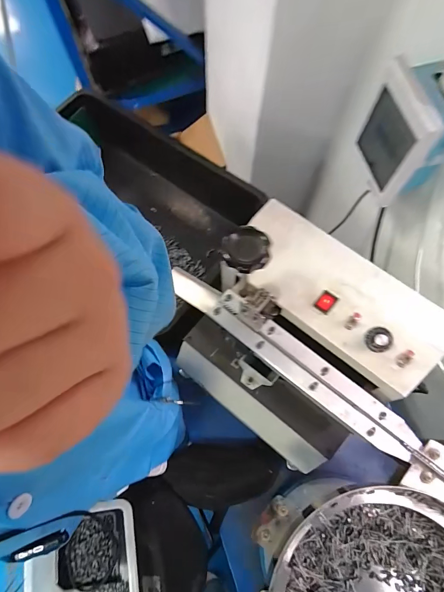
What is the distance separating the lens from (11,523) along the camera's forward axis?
241mm

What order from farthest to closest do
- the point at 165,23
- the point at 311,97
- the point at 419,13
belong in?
1. the point at 311,97
2. the point at 165,23
3. the point at 419,13

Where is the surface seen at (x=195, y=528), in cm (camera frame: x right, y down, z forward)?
(-5.0, 45.3, 57.5)

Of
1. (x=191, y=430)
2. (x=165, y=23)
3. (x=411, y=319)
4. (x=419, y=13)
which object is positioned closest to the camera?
(x=411, y=319)

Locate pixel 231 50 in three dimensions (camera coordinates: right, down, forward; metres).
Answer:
(0.028, -0.795, 1.260)

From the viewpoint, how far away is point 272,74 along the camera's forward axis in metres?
1.262

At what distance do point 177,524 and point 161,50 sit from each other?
133.0 cm

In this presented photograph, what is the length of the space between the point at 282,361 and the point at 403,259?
16.78 inches

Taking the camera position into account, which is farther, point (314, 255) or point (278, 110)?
point (278, 110)

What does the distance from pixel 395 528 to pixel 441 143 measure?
571 mm

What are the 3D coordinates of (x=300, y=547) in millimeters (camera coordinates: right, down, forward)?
(114, 364, 427)

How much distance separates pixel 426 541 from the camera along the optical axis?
1.430 feet

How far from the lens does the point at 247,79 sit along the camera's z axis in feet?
4.347

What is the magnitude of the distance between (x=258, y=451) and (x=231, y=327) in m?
0.329

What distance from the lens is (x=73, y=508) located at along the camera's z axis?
12.41 inches

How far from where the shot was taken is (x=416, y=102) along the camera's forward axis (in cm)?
55.7

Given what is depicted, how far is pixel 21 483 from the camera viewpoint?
0.795ft

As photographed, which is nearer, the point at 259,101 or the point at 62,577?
the point at 62,577

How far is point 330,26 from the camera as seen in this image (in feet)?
3.417

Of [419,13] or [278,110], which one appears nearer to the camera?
[419,13]

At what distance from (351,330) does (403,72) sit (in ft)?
1.225

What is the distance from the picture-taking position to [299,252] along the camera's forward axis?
1.749 feet

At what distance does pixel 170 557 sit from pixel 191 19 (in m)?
1.426
